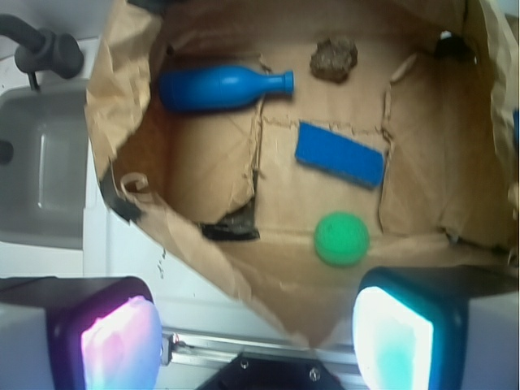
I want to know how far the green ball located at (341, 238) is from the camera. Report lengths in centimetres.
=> 19.1 centimetres
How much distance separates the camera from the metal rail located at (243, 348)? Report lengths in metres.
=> 0.237 metres
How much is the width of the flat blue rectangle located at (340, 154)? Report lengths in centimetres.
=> 3.0 centimetres
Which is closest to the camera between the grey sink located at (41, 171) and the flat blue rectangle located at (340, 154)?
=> the flat blue rectangle
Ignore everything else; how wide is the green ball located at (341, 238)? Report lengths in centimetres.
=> 4.0 centimetres
